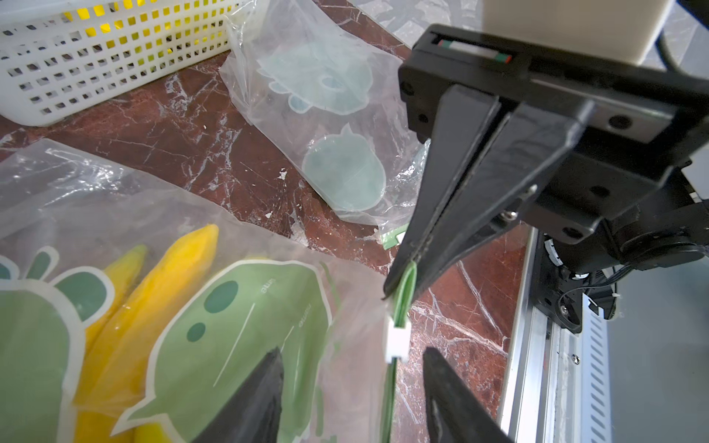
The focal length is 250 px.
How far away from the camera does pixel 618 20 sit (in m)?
0.071

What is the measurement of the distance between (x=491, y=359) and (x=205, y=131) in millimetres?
382

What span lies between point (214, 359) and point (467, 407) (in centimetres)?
12.4

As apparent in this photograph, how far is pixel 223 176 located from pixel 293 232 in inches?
3.53

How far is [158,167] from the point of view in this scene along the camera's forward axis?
23.8 centimetres

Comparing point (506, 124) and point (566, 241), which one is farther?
point (566, 241)

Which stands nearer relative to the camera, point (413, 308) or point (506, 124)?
point (506, 124)

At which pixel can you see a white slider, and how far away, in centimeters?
(396,341), 8.7 centimeters

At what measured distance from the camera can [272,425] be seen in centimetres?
8.4

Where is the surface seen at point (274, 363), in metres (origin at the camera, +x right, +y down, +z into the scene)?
(-0.027, 0.047, 0.086)

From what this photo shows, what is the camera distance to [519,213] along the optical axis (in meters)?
0.111

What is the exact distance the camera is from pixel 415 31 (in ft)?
1.831

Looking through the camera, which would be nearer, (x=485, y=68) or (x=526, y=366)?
(x=485, y=68)

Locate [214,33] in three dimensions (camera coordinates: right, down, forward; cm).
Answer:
(-15.9, -20.1, 28.5)

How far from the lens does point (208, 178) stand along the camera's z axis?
0.816 feet

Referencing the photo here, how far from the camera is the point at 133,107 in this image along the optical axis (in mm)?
257

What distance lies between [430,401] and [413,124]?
0.118 meters

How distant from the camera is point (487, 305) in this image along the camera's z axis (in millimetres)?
290
